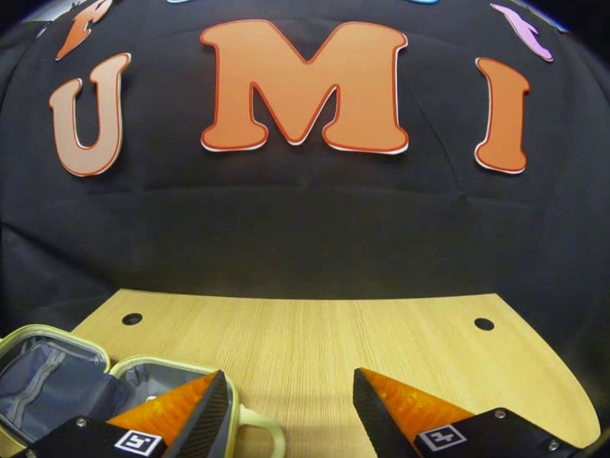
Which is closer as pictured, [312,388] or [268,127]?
[312,388]

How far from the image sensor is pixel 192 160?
17.54 inches

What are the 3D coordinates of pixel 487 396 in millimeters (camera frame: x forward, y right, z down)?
(299, 332, 310)

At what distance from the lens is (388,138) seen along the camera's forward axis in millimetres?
431

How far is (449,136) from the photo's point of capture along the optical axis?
1.404ft

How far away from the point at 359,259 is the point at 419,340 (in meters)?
0.23

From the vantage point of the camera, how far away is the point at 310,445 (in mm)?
246

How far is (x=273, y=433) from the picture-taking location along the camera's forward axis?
0.859 feet

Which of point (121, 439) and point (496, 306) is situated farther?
point (496, 306)

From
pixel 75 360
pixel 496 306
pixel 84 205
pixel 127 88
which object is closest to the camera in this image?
pixel 75 360

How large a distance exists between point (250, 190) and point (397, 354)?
44.1 centimetres

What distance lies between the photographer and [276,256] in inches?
21.42

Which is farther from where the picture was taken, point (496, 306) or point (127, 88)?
point (496, 306)

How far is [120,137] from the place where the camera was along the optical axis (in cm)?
41.0

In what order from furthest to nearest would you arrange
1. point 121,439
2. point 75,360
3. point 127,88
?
point 127,88 > point 75,360 > point 121,439

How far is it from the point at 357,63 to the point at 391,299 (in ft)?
1.91

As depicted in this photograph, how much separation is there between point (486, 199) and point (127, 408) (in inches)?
30.75

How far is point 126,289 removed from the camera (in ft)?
1.91

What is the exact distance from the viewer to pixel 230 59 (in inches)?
14.56

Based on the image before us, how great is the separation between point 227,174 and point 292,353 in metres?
0.39

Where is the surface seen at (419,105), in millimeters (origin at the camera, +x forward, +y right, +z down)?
(405, 205, -255)

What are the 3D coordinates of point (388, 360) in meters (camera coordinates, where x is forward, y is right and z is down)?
(0.423, 0.159, 0.265)

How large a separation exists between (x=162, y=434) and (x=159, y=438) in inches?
0.42
